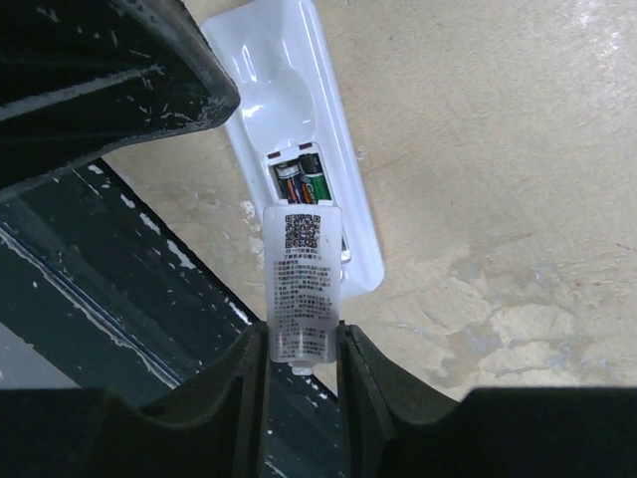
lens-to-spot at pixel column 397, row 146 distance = 19 cm
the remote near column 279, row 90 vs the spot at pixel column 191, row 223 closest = The remote near column 279, row 90
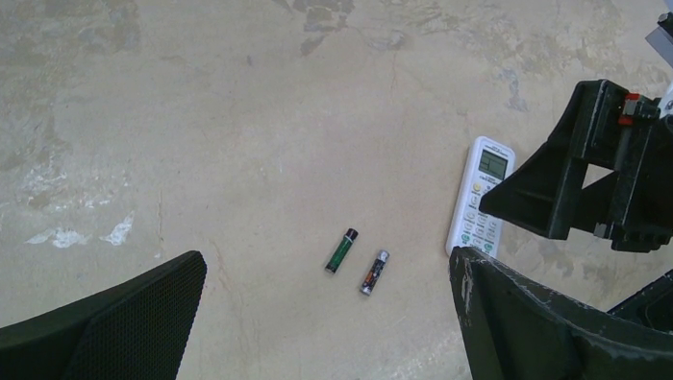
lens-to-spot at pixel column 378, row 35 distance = 44 cm
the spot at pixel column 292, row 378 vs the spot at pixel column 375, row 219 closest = The spot at pixel column 292, row 378
